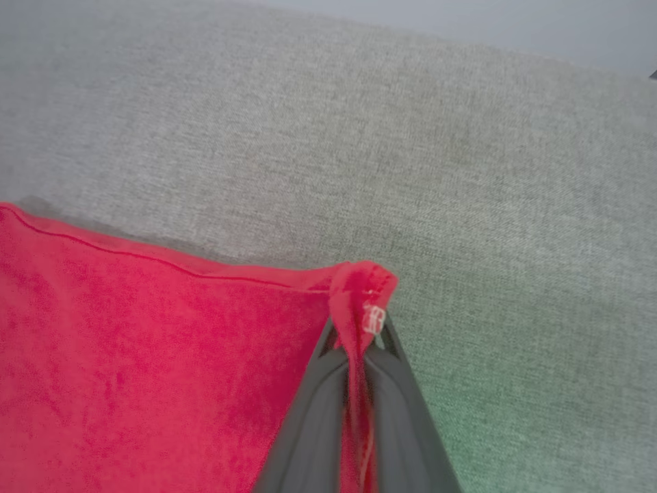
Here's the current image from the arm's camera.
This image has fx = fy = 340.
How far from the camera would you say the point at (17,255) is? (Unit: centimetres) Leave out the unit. 13.6
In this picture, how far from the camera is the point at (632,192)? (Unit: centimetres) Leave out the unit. 13.2
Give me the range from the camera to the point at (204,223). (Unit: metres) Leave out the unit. 0.143
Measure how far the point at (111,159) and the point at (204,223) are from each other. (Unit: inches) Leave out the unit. 2.2
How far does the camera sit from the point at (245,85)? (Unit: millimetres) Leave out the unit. 161
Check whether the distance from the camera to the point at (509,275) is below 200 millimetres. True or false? True.
